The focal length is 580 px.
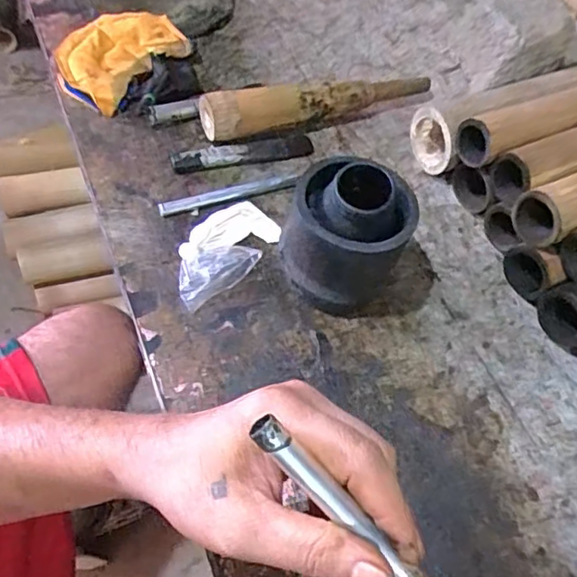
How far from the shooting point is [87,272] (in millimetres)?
994

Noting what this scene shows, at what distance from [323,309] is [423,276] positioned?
0.378 feet

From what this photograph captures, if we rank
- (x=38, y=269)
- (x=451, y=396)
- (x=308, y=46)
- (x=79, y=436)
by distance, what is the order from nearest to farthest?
(x=79, y=436), (x=451, y=396), (x=308, y=46), (x=38, y=269)

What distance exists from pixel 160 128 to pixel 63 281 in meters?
0.474

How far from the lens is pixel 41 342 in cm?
52.1

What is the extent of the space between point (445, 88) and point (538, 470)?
19.03 inches

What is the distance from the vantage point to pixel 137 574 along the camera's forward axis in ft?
2.888

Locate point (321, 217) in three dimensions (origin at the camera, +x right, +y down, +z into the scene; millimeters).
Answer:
(26, -59, 487)

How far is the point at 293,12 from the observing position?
777 mm

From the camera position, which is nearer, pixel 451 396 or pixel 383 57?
pixel 451 396

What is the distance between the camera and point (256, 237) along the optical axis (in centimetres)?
57.9

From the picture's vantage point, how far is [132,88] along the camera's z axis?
0.635 meters

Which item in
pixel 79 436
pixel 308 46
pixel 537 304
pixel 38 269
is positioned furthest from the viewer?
pixel 38 269

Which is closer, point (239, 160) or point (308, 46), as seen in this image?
point (239, 160)

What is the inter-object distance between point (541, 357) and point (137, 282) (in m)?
0.386

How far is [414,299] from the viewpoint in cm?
57.4

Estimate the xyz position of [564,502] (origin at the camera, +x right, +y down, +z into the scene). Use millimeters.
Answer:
(227, 177, 489)

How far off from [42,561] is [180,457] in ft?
1.077

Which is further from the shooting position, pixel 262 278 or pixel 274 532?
pixel 262 278

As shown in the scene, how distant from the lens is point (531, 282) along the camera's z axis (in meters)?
0.586

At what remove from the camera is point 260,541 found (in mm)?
228

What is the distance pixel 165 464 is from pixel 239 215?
0.351 m

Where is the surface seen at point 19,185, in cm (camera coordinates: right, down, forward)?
(-49.6, -18.9, 105.5)
